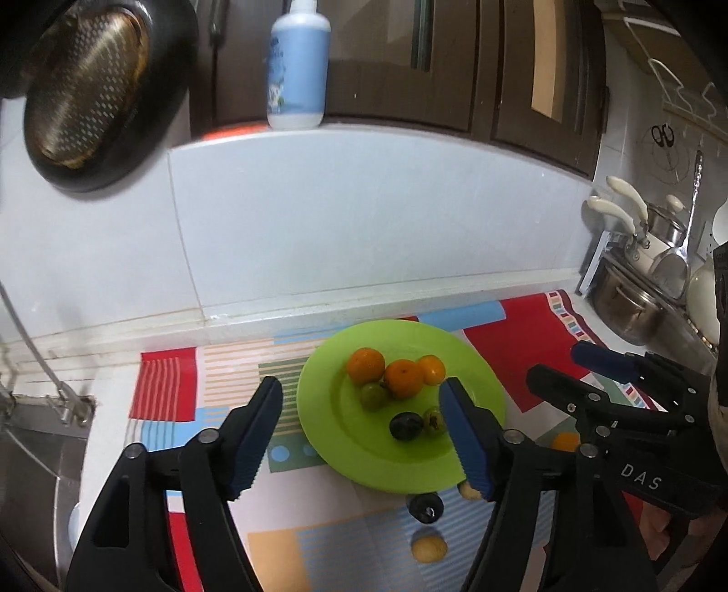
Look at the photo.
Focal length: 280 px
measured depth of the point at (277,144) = 219 millimetres
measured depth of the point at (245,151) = 213 millimetres
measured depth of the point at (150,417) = 224 millimetres
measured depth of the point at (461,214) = 324 millimetres
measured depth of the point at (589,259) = 482 millimetres
